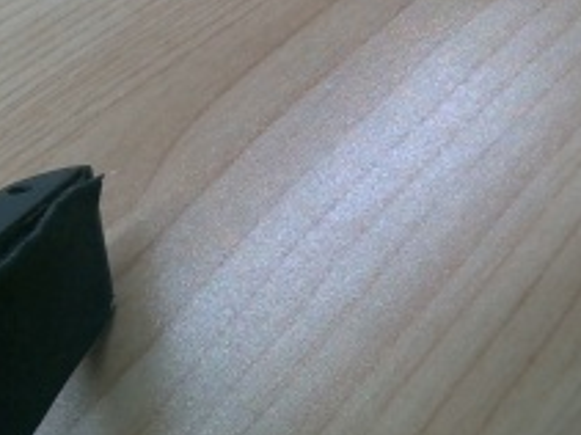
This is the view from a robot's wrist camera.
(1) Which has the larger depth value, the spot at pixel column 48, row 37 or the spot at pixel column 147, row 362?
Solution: the spot at pixel column 48, row 37
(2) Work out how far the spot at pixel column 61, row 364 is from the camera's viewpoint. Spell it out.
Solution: eight centimetres
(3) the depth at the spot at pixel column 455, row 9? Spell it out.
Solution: twelve centimetres
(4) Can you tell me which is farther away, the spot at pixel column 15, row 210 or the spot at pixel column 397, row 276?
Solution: the spot at pixel column 397, row 276
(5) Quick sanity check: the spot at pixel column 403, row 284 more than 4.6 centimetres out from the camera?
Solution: yep
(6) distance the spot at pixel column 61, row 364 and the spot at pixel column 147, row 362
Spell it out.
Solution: two centimetres
